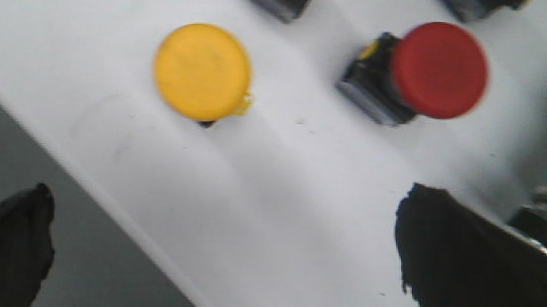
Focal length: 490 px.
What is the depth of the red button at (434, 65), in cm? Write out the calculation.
True size ≈ 3.7 cm
Endpoints: (405, 36), (474, 104)
Size in pixels = √((474 − 405)² + (104 − 36)²) = 97 px
Depth = focal length × true size / size in pixels = 490 × 3.7 / 97 = 18.7 cm
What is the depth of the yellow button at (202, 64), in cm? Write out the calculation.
True size ≈ 3.7 cm
Endpoints: (202, 24), (202, 120)
Size in pixels = 120 − 24 = 96 px
Depth = focal length × true size / size in pixels = 490 × 3.7 / 96 = 18.9 cm
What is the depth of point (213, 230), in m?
0.25
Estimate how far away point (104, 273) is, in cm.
96.1
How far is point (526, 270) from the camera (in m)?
0.07
